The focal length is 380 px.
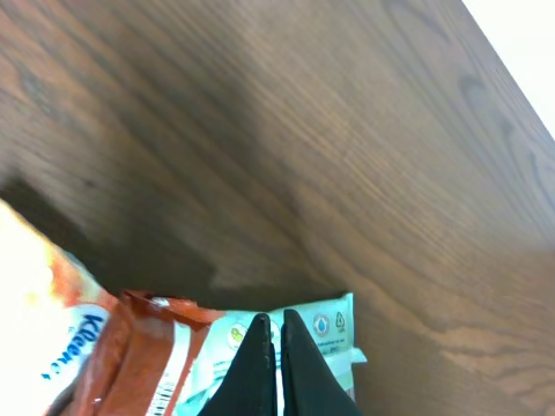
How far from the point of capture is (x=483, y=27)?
41.5 cm

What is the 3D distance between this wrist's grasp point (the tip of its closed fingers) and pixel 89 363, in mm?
69

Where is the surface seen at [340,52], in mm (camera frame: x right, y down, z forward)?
(46, -113, 273)

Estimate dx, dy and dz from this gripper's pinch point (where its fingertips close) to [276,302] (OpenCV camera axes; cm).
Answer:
(0.2, 2.1, 12.8)

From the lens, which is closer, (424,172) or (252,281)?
(252,281)

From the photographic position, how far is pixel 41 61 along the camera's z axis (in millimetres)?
157

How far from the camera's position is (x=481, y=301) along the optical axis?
1.224 feet

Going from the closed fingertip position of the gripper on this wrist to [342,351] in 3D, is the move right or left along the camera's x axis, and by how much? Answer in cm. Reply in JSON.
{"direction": "right", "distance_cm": 4.3}

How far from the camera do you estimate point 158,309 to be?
0.465 feet

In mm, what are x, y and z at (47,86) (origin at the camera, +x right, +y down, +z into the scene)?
(-99, -53, 158)

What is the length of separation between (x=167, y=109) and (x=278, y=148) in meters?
0.07

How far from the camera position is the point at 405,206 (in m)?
0.31

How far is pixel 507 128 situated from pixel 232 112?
370mm

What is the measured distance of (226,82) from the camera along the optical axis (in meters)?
0.21

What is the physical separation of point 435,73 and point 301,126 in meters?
0.18

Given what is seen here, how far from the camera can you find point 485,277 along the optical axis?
0.38 m

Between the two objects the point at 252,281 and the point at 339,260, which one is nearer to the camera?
the point at 252,281

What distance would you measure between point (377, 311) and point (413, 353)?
0.187 feet

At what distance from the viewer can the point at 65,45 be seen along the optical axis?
0.535 ft

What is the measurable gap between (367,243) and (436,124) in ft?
0.48

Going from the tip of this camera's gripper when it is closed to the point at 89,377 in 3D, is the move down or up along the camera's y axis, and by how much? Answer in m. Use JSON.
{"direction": "down", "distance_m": 0.022}

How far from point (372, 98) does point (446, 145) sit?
0.11m

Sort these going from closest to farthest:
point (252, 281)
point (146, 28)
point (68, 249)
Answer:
point (68, 249), point (146, 28), point (252, 281)

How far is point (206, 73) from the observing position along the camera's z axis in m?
0.20

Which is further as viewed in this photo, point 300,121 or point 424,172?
point 424,172

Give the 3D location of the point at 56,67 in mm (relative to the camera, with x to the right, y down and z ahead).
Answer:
(-97, -61, 160)

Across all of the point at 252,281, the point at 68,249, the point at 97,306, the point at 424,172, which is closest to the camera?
the point at 97,306
